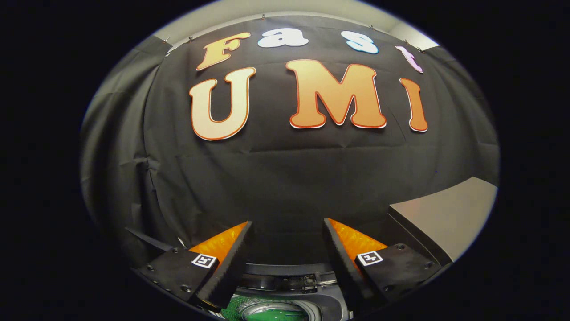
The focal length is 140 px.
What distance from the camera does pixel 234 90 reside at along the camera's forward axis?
1.498 ft

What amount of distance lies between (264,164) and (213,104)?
1.160 ft

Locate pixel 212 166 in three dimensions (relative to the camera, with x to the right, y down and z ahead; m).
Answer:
(-0.297, 0.018, 0.502)

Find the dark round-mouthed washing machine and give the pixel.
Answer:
[289, 278]

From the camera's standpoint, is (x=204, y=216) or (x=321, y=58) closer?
(x=321, y=58)

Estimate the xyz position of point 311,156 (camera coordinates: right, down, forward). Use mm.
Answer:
(74, -22, 472)

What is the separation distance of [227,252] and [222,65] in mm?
729

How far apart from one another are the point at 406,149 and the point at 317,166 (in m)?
0.403

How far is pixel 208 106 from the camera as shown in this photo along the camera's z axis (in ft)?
1.550

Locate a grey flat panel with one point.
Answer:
(445, 214)

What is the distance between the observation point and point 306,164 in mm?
476

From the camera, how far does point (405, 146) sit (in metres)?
0.445

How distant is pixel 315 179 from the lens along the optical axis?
0.481m

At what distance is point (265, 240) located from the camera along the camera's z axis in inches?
20.83

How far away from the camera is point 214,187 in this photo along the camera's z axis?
0.513 meters

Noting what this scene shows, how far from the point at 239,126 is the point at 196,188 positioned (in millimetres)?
365

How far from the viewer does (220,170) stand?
0.500 meters
